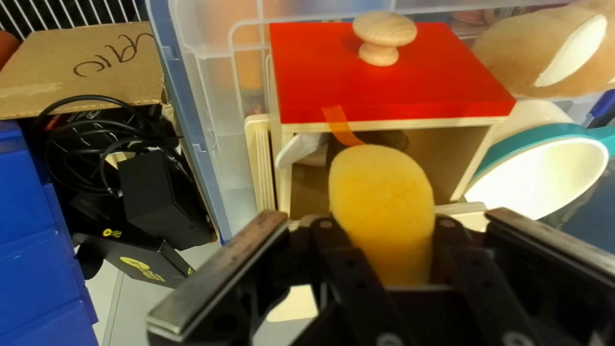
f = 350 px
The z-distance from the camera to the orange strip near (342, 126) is 16.6 centimeters.
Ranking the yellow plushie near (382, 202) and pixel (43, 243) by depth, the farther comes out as pixel (43, 243).
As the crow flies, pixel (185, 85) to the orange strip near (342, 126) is 14.3 centimeters.
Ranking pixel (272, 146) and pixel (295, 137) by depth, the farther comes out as pixel (272, 146).
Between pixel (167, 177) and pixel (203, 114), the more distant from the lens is pixel (167, 177).
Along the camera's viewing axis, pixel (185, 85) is 25.5 centimeters out.
